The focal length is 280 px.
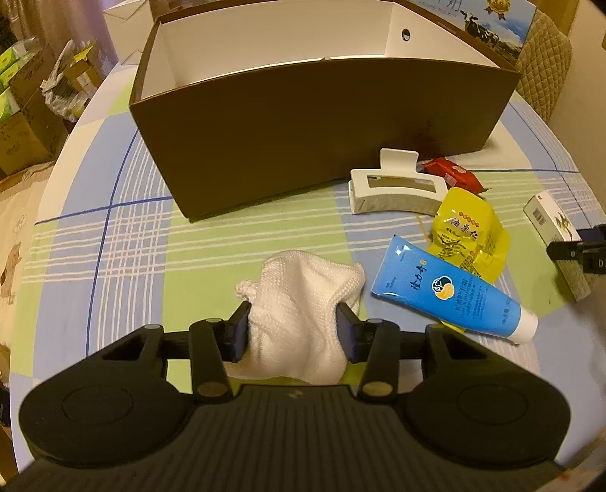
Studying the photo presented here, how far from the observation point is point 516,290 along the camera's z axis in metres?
0.198

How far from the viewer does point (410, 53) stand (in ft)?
1.091

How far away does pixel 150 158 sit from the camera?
0.271m

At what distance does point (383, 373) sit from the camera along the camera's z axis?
0.221 ft

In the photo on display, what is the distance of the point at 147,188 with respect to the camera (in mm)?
251

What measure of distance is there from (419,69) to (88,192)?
338 millimetres

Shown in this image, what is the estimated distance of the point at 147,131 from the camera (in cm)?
14.3

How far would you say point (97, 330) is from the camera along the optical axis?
18.0 centimetres

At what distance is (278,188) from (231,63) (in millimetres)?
247

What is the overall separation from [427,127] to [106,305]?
317mm

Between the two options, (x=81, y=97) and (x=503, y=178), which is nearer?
(x=503, y=178)

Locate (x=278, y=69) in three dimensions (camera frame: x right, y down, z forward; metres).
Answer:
(-0.010, -0.097, 0.138)

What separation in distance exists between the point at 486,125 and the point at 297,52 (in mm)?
283

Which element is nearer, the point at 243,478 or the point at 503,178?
the point at 243,478

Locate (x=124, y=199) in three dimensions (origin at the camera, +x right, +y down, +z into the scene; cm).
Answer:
(-17.3, -4.2, 24.5)

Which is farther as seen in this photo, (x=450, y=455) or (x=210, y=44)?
(x=210, y=44)

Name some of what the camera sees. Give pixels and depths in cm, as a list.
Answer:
- white knitted cloth (299, 280): 16.0 cm
- blue tube (443, 288): 18.3 cm
- open brown box (303, 133): 18.9 cm
- red packet (451, 172): 23.6 cm
- yellow packet (466, 231): 19.9 cm

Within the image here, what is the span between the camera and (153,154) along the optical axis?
15.9 cm
